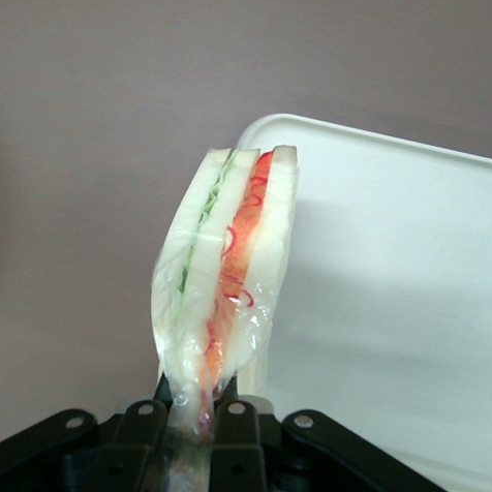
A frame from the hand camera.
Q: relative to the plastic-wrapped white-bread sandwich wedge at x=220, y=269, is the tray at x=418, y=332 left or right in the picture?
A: Right.
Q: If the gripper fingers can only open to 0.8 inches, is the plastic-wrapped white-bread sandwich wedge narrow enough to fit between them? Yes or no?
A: No.
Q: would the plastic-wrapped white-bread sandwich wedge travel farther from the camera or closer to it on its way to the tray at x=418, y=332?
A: Farther.
